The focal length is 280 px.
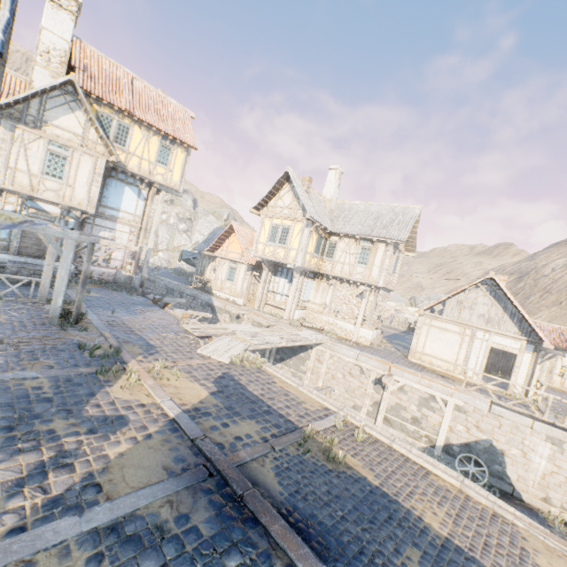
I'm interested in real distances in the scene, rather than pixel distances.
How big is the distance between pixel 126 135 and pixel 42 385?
15511 millimetres

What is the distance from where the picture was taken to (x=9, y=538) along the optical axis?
2969 millimetres

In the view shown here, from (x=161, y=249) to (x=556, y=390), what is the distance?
2041 inches

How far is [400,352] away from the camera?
1948 centimetres

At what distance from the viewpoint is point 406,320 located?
3484 centimetres

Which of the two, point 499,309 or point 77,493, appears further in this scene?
point 499,309

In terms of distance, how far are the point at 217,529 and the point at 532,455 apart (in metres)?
14.1

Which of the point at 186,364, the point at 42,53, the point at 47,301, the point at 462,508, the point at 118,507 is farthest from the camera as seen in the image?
the point at 42,53

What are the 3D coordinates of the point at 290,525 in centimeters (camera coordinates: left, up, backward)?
(-9, -340, -397)

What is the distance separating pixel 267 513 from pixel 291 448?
5.90 ft

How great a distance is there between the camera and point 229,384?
7.90m

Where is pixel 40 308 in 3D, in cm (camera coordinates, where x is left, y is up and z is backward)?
(874, -91, -1019)

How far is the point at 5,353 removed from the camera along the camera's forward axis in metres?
6.57

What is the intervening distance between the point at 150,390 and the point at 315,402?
4393 millimetres

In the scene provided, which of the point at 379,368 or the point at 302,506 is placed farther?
the point at 379,368

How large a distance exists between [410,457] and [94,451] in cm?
632

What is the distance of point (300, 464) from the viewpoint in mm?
5320

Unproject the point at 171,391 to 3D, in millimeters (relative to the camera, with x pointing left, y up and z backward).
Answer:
(2668, -2563, -6750)

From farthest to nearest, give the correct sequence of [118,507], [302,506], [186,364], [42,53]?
[42,53], [186,364], [302,506], [118,507]

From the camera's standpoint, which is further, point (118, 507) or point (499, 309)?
point (499, 309)

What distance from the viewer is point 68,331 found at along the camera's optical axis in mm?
8758

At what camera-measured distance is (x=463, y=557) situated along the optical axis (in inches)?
164

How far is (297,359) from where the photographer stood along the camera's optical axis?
1766 centimetres
